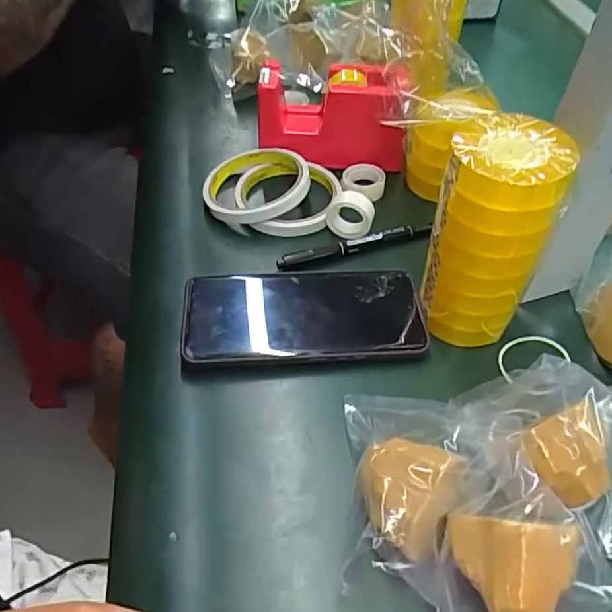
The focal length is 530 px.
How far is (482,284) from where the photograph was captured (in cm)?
31.3

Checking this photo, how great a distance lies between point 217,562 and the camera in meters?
0.27

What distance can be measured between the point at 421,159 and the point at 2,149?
1.661 feet

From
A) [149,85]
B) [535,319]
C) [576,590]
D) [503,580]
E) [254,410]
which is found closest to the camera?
[503,580]

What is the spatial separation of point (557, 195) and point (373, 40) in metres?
0.32

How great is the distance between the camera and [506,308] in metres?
0.33

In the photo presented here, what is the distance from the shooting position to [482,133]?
27.6 centimetres

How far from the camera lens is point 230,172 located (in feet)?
1.51

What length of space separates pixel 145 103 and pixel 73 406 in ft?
2.18

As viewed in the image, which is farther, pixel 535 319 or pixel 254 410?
pixel 535 319

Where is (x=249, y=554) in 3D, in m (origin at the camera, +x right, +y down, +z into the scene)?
(-0.029, 0.130, 0.276)

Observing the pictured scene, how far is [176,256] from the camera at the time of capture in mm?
400

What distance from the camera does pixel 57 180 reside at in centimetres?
68.9

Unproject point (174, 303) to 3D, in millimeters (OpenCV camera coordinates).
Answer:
(-94, -2, 380)

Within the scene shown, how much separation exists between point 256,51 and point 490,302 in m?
0.35

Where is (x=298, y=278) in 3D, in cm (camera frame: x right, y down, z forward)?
(-0.5, -2.0, 37.7)

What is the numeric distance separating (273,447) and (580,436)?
16.5 cm

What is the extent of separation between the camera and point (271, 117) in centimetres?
44.0

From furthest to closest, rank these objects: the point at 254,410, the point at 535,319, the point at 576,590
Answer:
the point at 535,319 → the point at 254,410 → the point at 576,590

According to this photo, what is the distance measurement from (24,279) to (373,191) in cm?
91.9

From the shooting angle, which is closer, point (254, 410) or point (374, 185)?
point (254, 410)

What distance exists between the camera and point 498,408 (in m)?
0.29

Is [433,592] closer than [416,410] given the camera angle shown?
Yes
